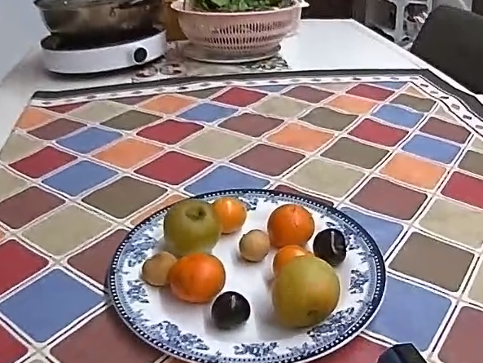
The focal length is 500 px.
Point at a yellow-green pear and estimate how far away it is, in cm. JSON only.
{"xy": [306, 289], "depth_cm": 32.4}
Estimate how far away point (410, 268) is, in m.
0.386
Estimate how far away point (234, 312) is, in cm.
33.8
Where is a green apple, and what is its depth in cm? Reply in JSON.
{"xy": [192, 223], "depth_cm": 39.4}
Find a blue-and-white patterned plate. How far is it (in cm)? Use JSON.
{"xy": [362, 297], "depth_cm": 34.8}
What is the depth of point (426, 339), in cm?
32.0
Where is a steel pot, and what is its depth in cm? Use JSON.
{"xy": [103, 15], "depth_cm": 82.8}
